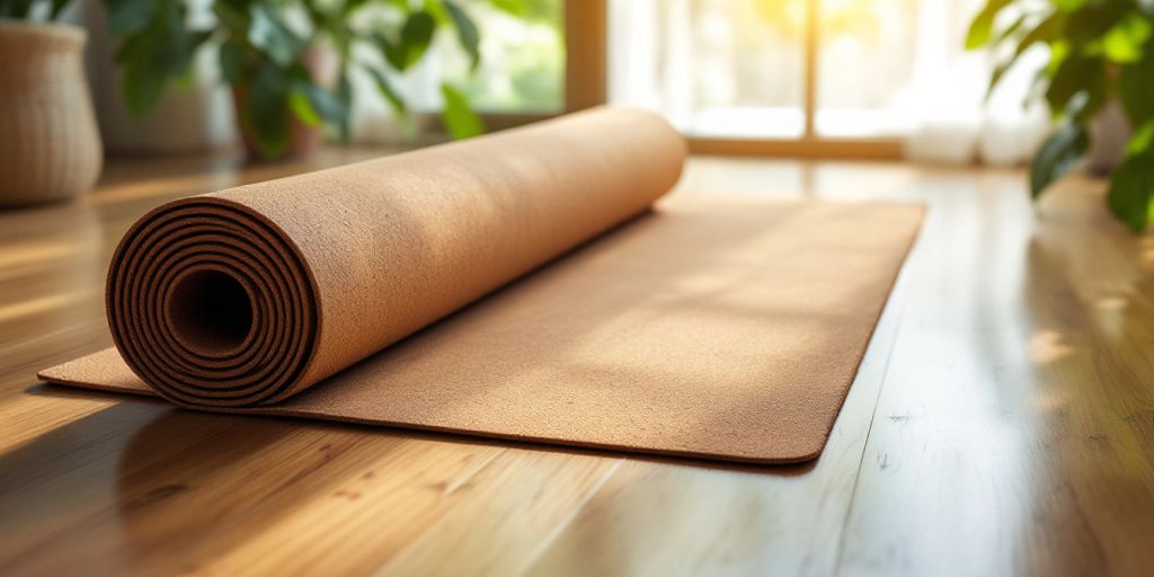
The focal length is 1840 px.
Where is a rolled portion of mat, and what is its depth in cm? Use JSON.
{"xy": [366, 251], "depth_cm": 118.4}
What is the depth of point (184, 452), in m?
1.07
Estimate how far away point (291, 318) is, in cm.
113.1
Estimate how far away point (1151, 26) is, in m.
1.69
